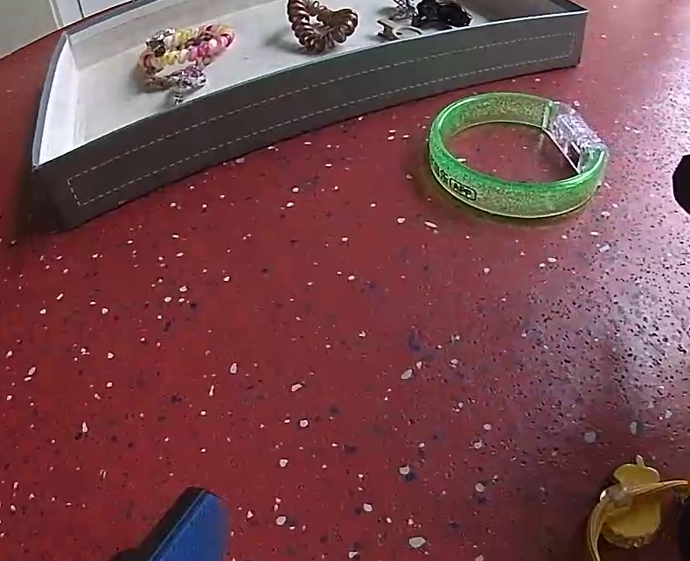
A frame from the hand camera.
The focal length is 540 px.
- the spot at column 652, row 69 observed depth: 278 millimetres
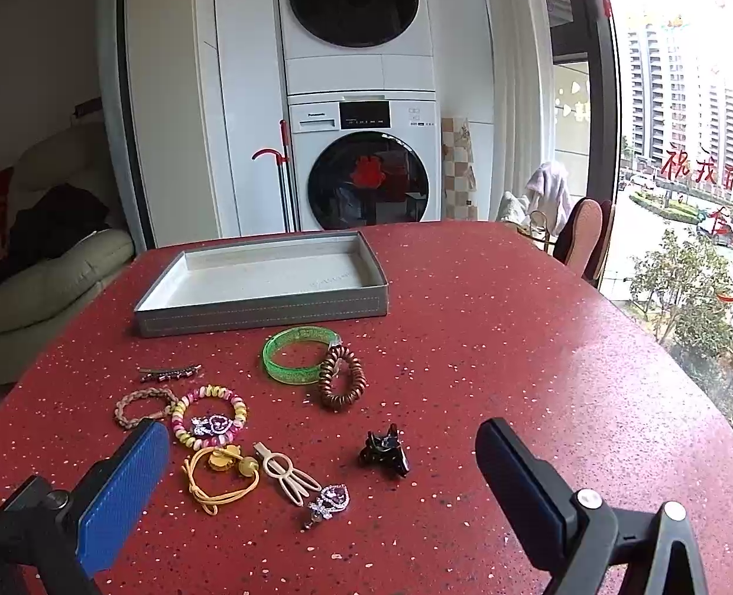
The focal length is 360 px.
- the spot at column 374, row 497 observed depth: 203 millimetres
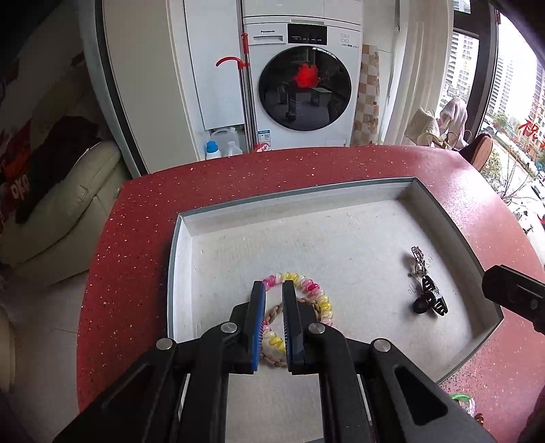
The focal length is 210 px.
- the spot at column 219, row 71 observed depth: 776 millimetres
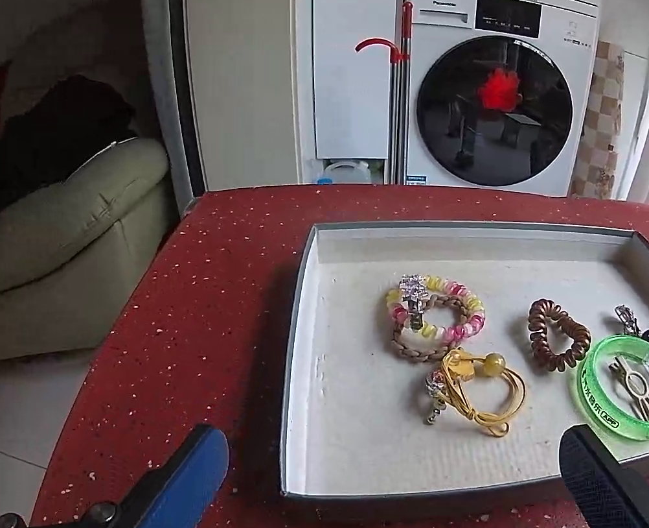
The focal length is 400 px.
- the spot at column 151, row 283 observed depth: 328 millimetres
